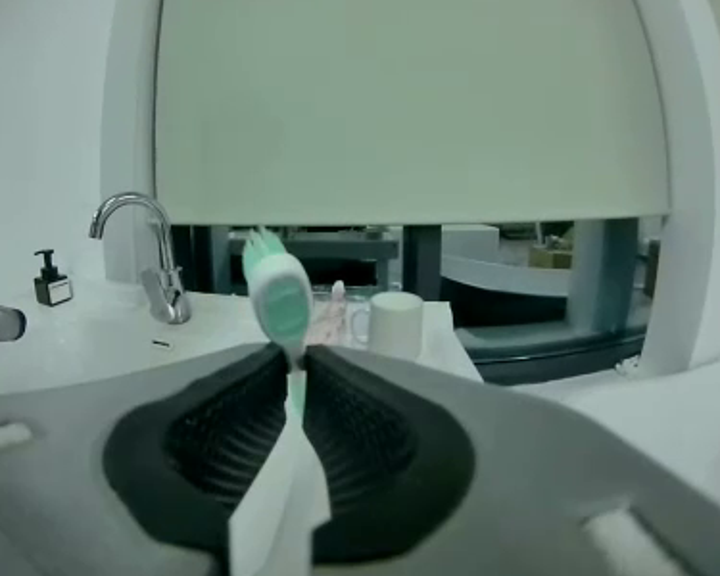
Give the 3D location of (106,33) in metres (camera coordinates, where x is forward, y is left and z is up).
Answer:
(0.362, 0.627, 0.618)

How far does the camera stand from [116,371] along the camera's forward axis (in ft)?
1.196

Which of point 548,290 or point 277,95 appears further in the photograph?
point 548,290

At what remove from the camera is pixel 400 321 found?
45.5 cm

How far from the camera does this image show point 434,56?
0.581 m

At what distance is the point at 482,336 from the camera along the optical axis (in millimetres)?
1240

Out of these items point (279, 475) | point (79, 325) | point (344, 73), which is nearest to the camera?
point (279, 475)

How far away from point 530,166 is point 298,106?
2.001 ft

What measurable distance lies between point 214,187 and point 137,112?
13.08 inches

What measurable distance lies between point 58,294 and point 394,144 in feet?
3.029

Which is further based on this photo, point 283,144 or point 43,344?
point 283,144

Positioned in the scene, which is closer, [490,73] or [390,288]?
[490,73]

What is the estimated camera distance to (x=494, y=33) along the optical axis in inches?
22.10

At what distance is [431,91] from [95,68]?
883 millimetres

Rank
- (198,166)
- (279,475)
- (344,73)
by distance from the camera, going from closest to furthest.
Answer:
1. (279,475)
2. (344,73)
3. (198,166)

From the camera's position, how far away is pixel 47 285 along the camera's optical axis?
46.0cm

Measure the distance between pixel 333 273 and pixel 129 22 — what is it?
1268 millimetres

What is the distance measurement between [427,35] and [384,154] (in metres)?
0.338

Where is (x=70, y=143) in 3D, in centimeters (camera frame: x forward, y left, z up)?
(45.0, 74.6, 33.4)

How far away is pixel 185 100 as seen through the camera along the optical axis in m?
0.592

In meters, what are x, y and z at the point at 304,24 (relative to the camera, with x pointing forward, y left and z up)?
(0.540, 0.112, 0.672)

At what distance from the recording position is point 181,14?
0.498m

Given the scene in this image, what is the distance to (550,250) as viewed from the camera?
2833 mm
